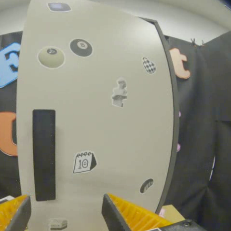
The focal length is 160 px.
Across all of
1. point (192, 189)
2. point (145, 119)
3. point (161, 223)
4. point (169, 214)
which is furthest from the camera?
point (192, 189)

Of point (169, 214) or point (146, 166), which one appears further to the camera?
point (169, 214)

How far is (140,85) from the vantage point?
1.012ft

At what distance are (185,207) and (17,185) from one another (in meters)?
1.276

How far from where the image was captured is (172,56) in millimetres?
1042

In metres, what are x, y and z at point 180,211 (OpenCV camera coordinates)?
(0.619, 0.808, 0.981)

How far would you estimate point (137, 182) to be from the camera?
0.307m

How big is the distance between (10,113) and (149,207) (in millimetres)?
877

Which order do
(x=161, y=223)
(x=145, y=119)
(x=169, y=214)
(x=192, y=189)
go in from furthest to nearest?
(x=192, y=189) → (x=169, y=214) → (x=145, y=119) → (x=161, y=223)

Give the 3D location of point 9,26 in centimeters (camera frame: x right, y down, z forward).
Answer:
(-74.4, -91.5, 89.3)

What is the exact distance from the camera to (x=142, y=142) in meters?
0.308

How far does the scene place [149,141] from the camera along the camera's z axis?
12.65 inches

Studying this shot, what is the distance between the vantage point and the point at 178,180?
0.988 m

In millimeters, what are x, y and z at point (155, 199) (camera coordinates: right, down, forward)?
(124, 237, 354)

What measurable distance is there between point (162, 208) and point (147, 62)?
0.883 m

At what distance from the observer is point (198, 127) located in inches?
40.41

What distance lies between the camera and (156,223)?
0.088 metres

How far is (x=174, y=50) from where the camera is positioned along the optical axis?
105.1 centimetres

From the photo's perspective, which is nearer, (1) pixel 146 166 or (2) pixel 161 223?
(2) pixel 161 223

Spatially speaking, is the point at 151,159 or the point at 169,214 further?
the point at 169,214

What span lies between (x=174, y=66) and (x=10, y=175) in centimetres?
138.2

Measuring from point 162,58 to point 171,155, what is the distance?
10.61 inches

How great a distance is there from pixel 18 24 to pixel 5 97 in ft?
2.518
